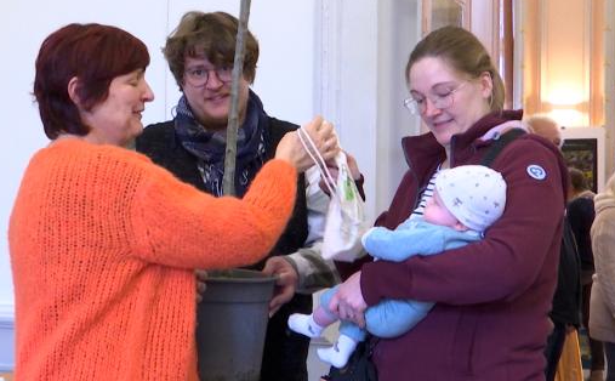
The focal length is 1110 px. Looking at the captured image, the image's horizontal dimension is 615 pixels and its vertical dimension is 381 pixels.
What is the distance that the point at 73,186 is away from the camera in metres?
1.76

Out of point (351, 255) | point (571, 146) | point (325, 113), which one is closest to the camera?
point (351, 255)

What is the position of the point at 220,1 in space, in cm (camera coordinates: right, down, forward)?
(-29, -62, 363)

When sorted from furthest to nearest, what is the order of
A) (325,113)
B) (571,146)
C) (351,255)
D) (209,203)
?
(571,146) → (325,113) → (351,255) → (209,203)

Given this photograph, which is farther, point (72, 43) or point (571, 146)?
point (571, 146)

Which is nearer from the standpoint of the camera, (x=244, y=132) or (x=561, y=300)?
(x=244, y=132)

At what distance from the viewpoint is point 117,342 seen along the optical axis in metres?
1.79

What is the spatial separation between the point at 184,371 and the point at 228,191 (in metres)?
0.42

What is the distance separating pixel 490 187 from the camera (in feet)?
6.38

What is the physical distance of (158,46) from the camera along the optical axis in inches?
146

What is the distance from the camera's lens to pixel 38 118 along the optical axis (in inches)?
148

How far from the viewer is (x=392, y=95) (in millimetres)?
3629

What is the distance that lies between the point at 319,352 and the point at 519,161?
0.57 m

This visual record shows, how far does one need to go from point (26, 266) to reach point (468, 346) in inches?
30.8

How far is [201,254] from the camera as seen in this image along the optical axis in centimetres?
177

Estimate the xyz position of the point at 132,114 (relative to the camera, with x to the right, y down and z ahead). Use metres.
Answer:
(-0.30, -0.13, 1.92)

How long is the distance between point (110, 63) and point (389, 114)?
1830mm

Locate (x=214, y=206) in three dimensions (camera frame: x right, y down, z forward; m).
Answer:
(-0.15, 0.03, 1.77)

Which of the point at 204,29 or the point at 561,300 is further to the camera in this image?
the point at 561,300

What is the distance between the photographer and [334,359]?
85.9 inches

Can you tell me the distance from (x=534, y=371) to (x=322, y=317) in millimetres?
416

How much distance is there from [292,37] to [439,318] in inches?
67.7

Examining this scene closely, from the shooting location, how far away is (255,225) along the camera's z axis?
70.8 inches
